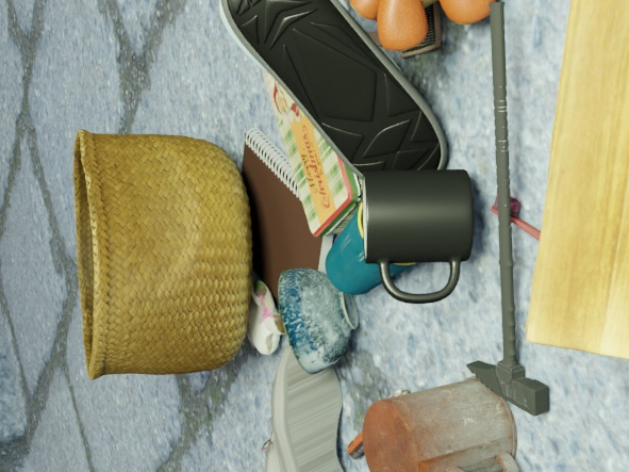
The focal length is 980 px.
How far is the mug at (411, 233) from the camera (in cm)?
82.0
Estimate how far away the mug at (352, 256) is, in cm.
93.0
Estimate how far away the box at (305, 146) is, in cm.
99.9
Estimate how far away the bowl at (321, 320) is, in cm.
102.6
